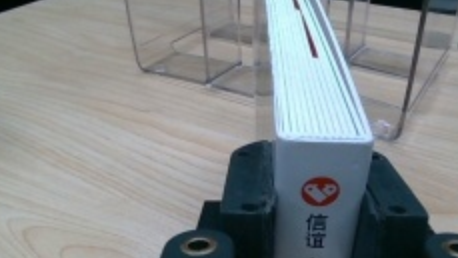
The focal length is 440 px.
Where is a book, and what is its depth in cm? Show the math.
Position in the image: (311, 77)
Opposite edges: (275, 174), (369, 172)
Size in pixels = √((369 − 275)² + (174 − 172)²) = 94 px
Actual size ≈ 1.7 cm
Depth = focal length × actual size ÷ size in pixels = 440 × 1.7 ÷ 94 = 8.0 cm
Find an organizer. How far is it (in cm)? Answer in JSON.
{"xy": [187, 37], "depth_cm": 42.8}
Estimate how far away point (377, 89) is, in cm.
35.9
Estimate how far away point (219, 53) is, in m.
0.352
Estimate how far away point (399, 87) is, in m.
0.361
